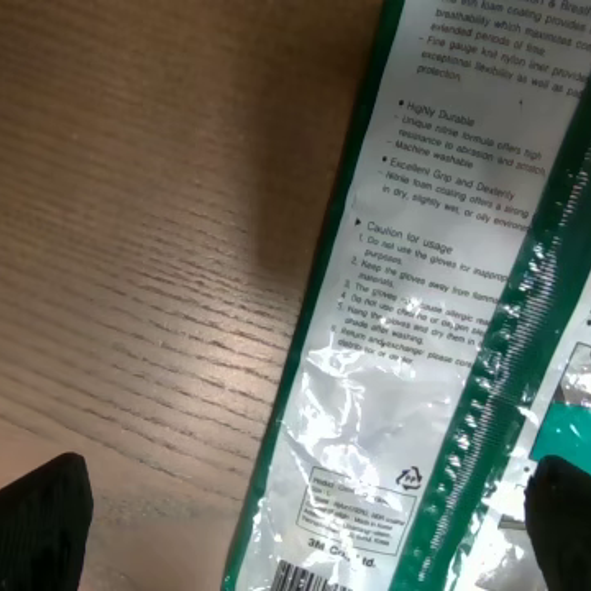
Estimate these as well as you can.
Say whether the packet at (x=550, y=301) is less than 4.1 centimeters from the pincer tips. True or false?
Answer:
false
